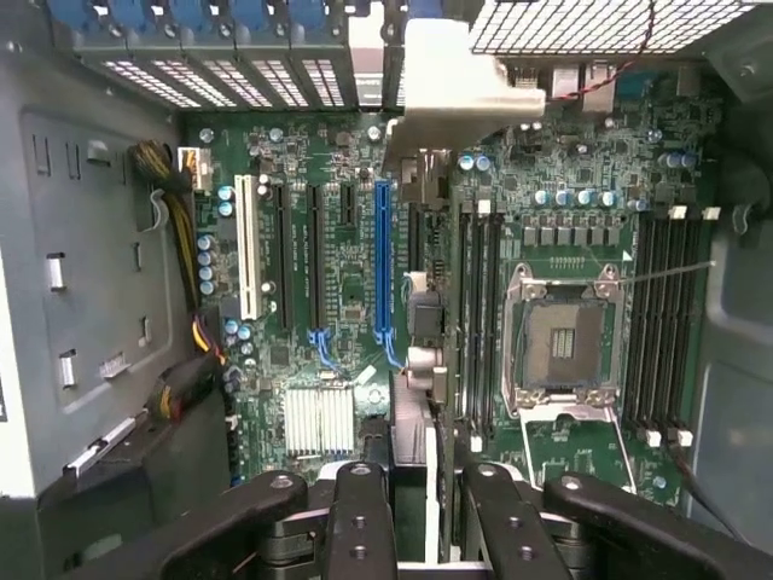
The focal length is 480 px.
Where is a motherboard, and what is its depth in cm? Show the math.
Position in the image: (533, 286)
Opposite edges: (200, 265), (702, 291)
Size in pixels = sqrt((702 - 200)^2 + (291 - 265)^2) = 503 px
Actual size ≈ 31.8 cm
Distance = focal length * actual size / size in pixels = 480 * 31.8 / 503 = 30.3 cm
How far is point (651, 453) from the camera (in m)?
0.32
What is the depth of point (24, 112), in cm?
16.2
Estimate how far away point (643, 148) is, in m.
0.29
